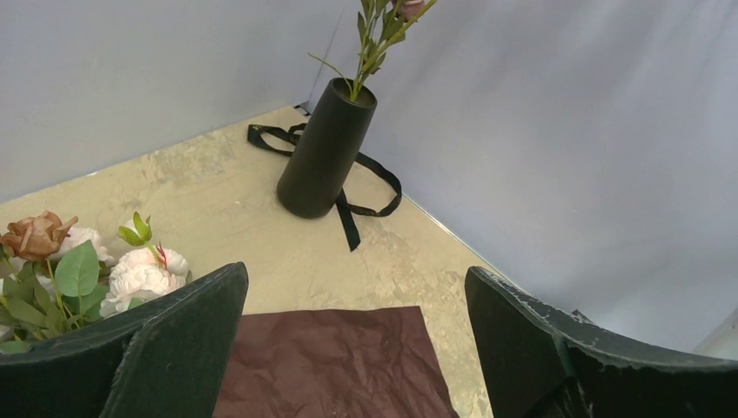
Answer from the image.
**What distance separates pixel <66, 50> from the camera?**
38.2 centimetres

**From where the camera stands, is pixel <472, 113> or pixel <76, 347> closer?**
pixel <76, 347>

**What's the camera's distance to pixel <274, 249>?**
54.6 centimetres

